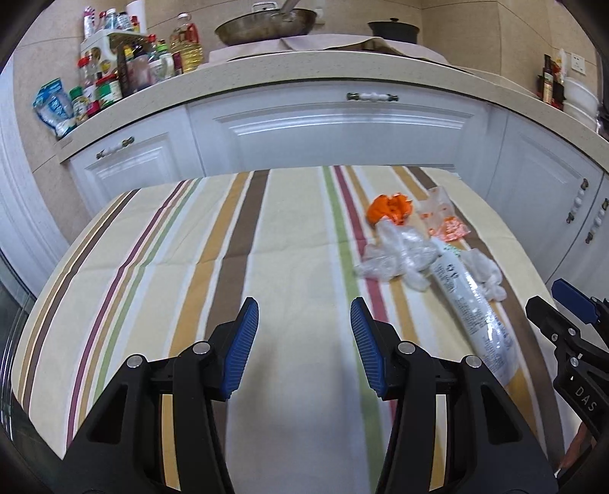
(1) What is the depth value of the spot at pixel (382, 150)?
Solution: 522 millimetres
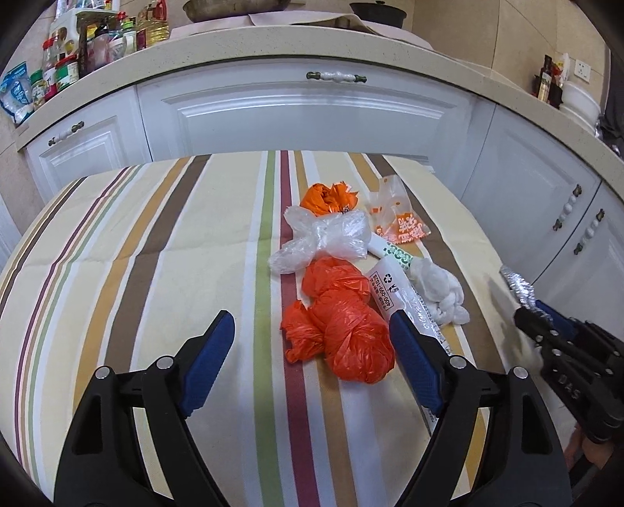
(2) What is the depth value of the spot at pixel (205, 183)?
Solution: 289 millimetres
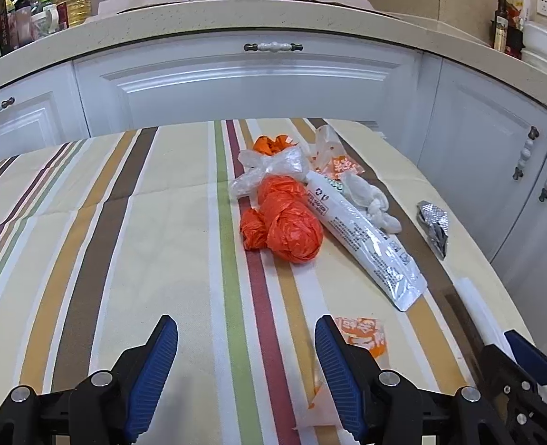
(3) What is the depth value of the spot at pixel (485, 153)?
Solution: 523 millimetres
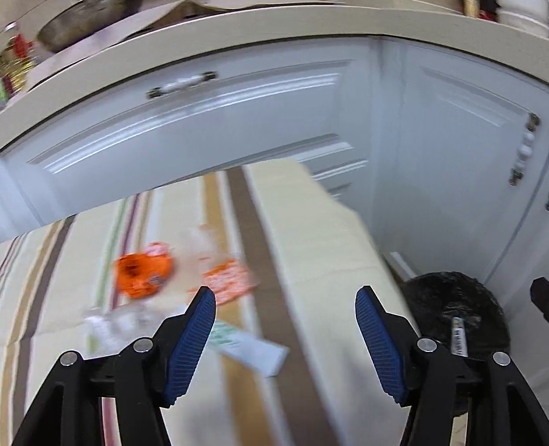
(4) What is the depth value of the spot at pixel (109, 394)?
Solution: 62 millimetres
